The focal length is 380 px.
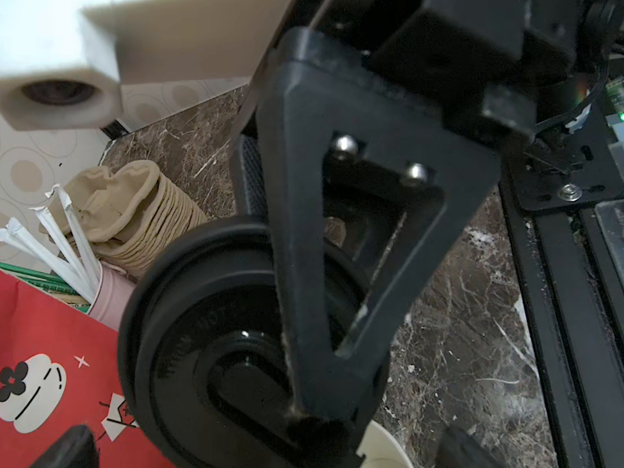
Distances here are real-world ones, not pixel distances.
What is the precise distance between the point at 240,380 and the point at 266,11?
0.098 m

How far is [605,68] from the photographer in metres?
0.322

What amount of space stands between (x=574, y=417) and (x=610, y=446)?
0.83 inches

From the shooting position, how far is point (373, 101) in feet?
0.305

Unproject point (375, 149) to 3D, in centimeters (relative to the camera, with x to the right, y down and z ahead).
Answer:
(1.5, -1.9, 9.5)

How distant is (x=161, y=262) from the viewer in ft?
0.352

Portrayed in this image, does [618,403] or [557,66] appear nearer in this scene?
[557,66]

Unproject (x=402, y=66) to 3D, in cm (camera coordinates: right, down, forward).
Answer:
(2.1, -3.7, 9.3)

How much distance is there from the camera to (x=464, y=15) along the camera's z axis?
0.083 metres

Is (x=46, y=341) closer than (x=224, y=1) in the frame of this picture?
No

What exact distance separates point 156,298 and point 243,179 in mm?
45

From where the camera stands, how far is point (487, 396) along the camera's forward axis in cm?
30.1

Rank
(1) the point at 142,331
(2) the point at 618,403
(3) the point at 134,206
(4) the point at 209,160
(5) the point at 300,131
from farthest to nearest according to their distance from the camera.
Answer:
(4) the point at 209,160 > (3) the point at 134,206 > (2) the point at 618,403 > (1) the point at 142,331 > (5) the point at 300,131

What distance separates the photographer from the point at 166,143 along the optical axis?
2.233ft

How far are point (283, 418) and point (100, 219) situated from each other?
39.9cm

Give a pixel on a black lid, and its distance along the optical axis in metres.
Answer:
(233, 361), 0.108 metres

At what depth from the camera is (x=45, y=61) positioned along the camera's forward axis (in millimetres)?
80

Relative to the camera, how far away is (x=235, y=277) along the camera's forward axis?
0.101 metres
